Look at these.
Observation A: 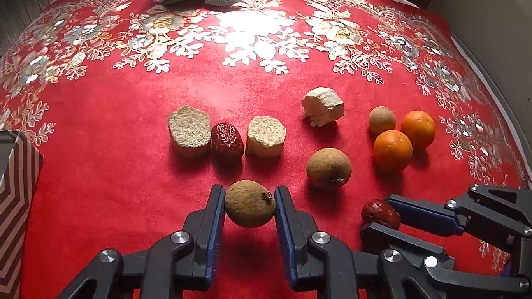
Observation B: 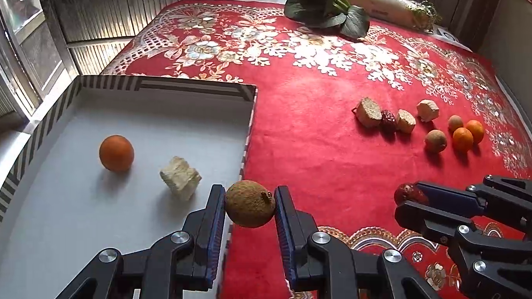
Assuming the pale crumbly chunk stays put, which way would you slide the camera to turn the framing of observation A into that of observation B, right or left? Right
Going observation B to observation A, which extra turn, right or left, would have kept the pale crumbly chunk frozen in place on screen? Right
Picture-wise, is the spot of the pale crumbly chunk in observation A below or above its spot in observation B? Above
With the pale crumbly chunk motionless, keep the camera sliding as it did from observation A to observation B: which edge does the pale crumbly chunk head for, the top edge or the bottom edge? The bottom edge
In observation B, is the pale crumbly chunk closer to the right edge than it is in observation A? No
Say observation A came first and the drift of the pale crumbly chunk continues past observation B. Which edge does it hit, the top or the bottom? The bottom
